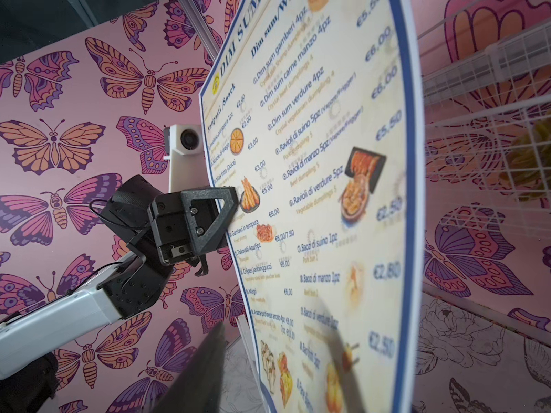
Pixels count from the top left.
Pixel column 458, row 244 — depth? 41.7 centimetres
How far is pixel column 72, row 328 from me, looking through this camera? 30.3 centimetres
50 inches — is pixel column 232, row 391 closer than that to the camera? yes
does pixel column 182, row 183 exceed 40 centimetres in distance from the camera no
